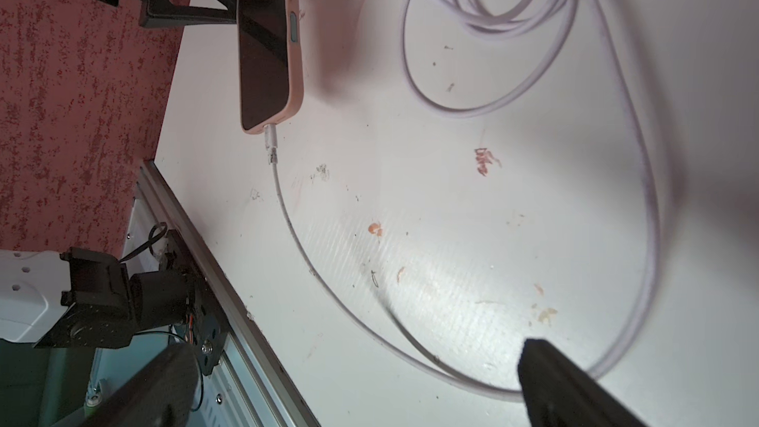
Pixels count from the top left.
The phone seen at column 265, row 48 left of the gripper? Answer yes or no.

yes

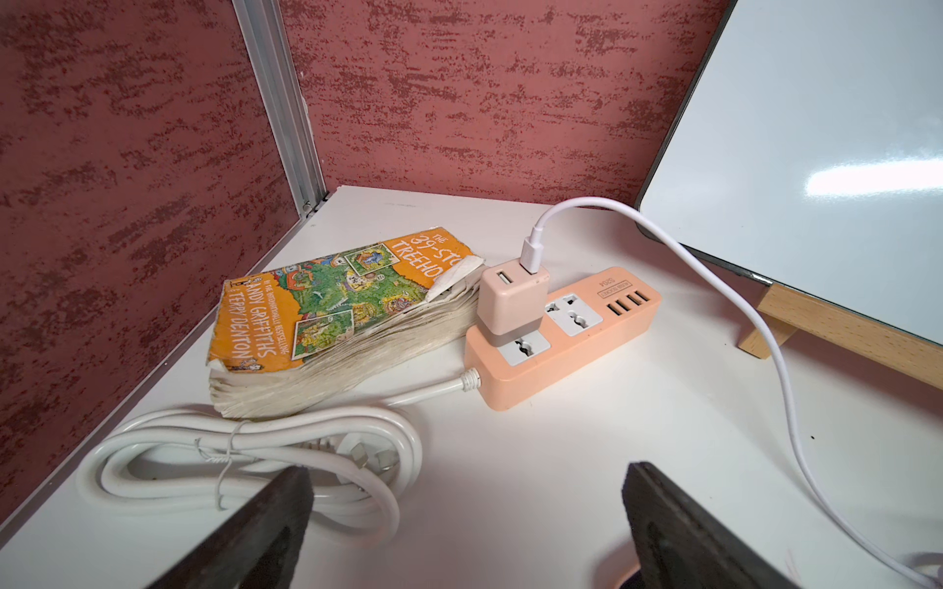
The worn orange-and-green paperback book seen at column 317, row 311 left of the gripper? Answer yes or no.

yes

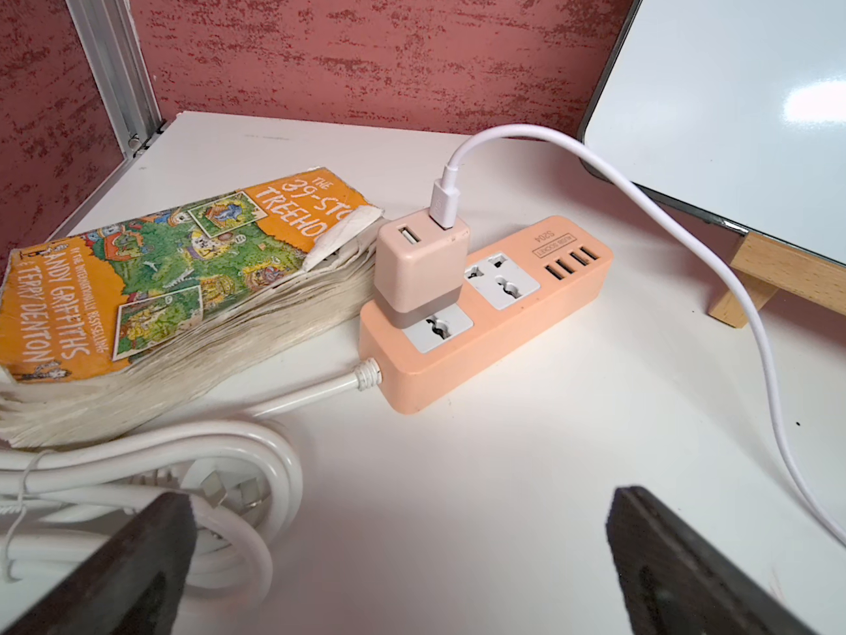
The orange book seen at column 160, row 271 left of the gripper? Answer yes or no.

yes

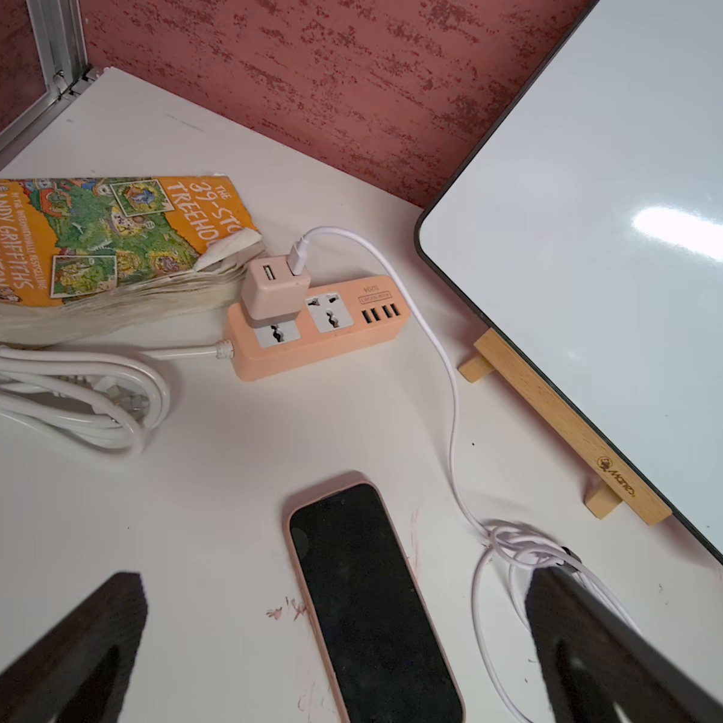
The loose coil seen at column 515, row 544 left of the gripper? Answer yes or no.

no

